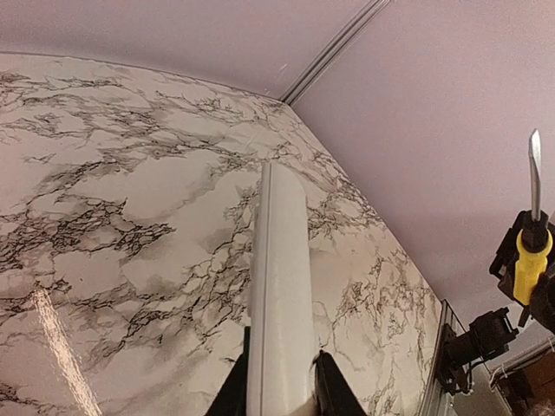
The depth at the point at (x=53, y=175) is 21.3 centimeters.
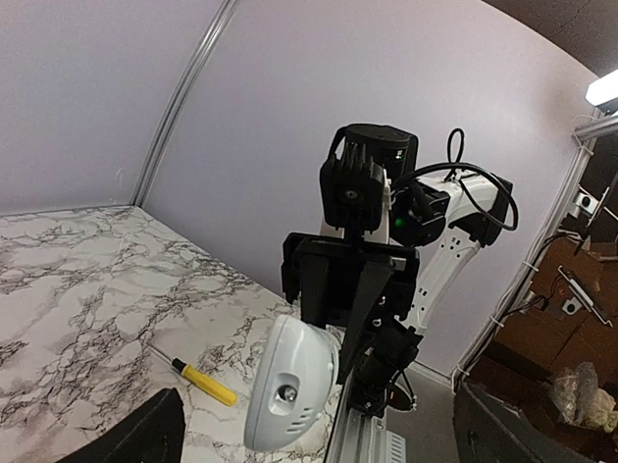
The depth at the point at (x=478, y=64) is 67.3 centimeters.
